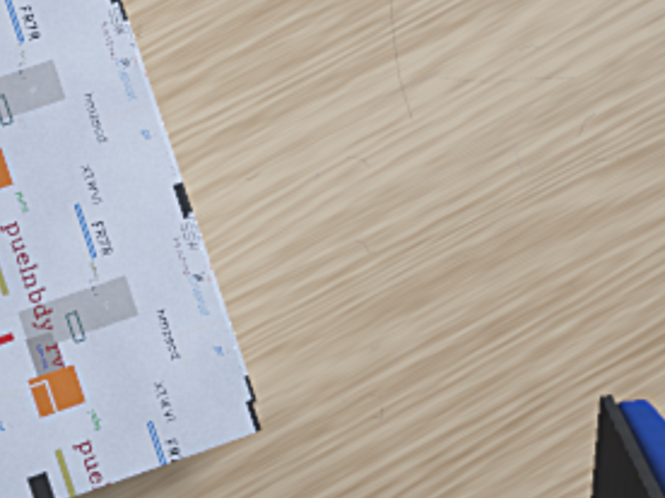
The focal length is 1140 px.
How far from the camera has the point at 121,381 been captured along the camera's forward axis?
278 mm

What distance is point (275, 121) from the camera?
1.020 feet

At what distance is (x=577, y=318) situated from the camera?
0.323m

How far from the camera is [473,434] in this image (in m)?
0.322

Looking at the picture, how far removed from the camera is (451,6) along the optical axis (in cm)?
31.3

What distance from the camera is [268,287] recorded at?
1.030ft

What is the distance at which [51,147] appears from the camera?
0.272 meters
